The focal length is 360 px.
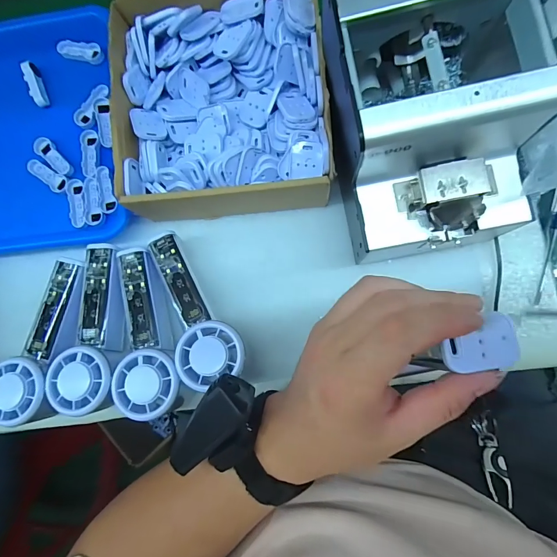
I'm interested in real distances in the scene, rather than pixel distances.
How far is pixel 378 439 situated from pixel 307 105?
28.0 centimetres

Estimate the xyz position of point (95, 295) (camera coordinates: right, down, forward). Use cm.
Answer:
(-17.0, 1.6, 33.3)

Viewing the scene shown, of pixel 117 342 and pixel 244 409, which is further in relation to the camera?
pixel 117 342

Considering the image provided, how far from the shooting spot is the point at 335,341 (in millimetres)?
193

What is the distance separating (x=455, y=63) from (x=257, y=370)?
1.040 ft

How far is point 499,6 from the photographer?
0.794ft

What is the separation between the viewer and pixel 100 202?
0.374 metres

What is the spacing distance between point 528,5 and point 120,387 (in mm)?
396

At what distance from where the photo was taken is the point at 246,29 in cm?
32.0

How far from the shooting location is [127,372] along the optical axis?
0.301 m

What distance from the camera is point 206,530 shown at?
10.37 inches

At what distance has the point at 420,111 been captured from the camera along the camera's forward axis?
0.216m

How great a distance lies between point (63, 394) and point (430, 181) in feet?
1.099

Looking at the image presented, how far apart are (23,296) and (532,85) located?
512 mm

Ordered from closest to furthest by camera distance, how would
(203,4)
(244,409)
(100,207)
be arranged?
(244,409) → (203,4) → (100,207)

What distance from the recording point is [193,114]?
13.81 inches

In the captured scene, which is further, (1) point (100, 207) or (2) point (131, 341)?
(1) point (100, 207)

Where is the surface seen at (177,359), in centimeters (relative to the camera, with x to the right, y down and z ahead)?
(-8.3, 6.7, 29.3)

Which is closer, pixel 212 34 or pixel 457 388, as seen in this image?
pixel 457 388

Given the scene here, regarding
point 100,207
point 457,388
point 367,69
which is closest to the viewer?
point 457,388

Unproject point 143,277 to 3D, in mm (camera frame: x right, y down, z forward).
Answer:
(-126, -1, 334)

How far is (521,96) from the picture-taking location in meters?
0.209

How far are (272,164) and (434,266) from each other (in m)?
0.182
